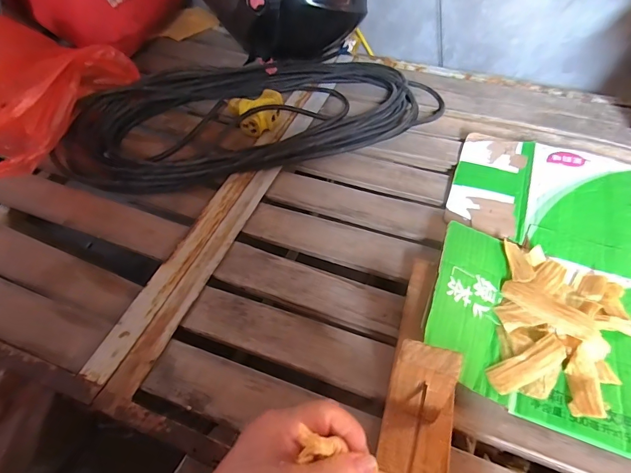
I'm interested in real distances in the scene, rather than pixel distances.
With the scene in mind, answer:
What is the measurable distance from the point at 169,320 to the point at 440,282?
0.304 m

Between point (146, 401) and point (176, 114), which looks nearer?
point (146, 401)

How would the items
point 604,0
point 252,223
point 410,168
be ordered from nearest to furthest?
point 252,223, point 410,168, point 604,0

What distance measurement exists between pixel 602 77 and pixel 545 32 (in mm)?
142

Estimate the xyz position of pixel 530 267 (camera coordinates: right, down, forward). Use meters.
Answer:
(0.247, 0.036, 0.439)

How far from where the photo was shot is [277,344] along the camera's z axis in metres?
0.416

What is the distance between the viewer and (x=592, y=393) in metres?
0.350

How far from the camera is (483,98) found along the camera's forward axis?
2.254 feet

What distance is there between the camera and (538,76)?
2.537 feet

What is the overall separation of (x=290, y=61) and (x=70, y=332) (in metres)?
0.596

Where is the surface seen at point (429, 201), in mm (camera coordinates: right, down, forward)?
(165, -51, 557)

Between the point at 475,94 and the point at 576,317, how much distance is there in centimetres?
46.3

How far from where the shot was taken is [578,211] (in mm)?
504

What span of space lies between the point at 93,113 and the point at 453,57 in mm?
702

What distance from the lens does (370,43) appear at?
872mm

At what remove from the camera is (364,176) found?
0.587 m

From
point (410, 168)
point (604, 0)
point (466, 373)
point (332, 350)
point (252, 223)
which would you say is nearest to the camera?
point (466, 373)

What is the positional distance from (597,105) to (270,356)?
711 mm

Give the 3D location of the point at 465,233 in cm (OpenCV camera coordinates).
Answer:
(18.1, -0.3, 46.1)

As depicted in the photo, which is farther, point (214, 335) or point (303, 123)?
point (303, 123)

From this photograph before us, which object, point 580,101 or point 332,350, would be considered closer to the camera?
point 332,350

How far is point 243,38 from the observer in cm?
71.2

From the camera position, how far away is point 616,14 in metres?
0.669
